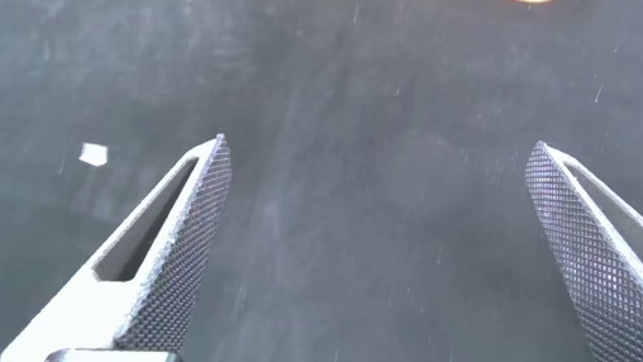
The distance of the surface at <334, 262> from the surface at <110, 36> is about 0.288 m.
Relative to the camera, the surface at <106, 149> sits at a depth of 0.335 m.
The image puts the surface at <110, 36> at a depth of 0.379 m.
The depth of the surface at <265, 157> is 0.330 m.
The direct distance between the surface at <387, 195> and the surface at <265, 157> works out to 0.101 m.
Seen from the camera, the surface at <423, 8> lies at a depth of 0.394 m.
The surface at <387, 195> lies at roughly 0.316 m from the camera.
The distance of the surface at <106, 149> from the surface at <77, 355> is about 0.299 m.
